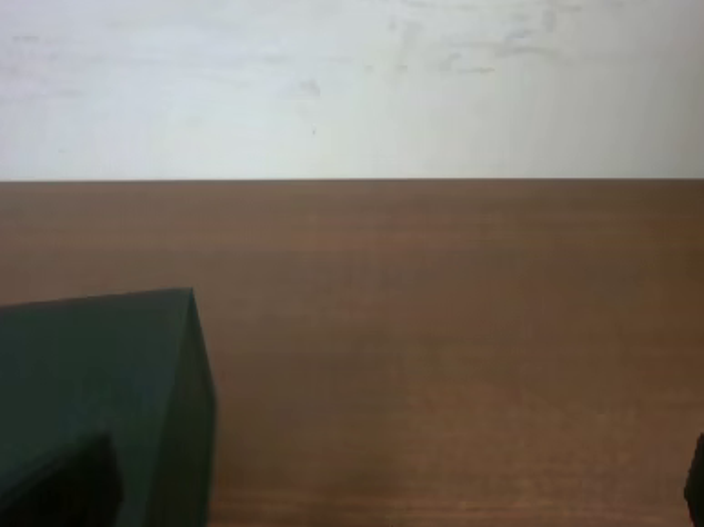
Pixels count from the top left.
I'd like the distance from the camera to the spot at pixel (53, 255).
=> 20.3 in
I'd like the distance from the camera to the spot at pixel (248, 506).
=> 11.5 in
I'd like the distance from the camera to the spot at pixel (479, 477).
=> 11.6 in
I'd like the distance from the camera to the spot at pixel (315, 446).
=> 12.6 in
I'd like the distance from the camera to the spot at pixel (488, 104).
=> 22.5 in
